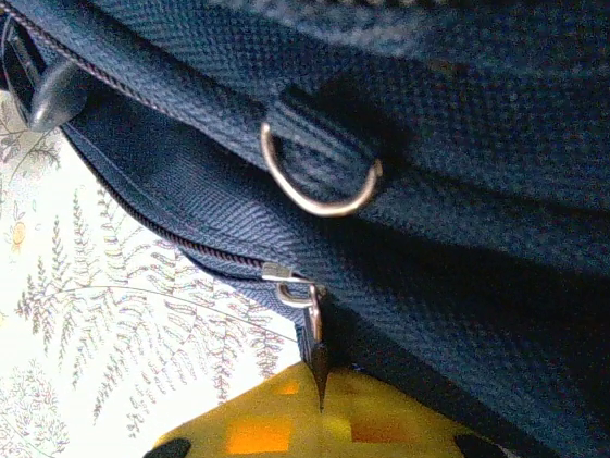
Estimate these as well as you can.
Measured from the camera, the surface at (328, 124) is 6.0 cm away.
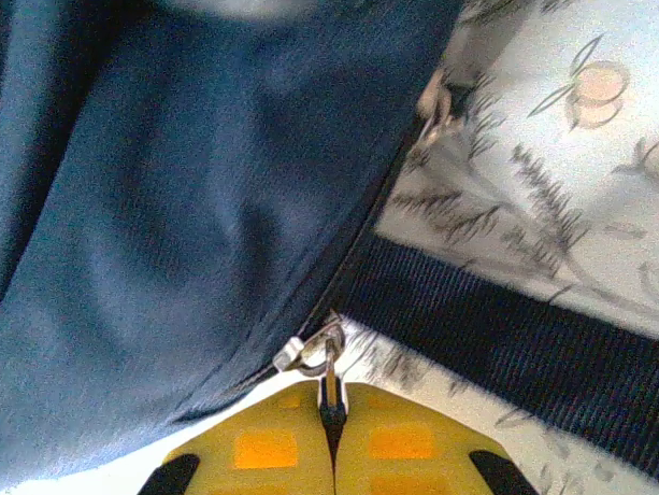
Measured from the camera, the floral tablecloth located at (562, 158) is 9.0 cm away.
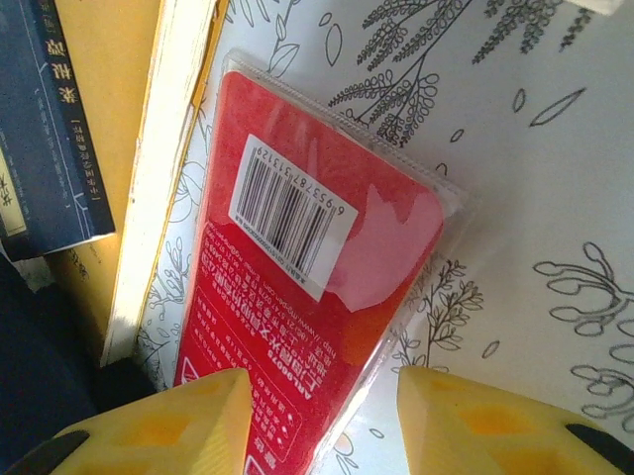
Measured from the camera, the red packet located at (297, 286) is 10.2 cm away.
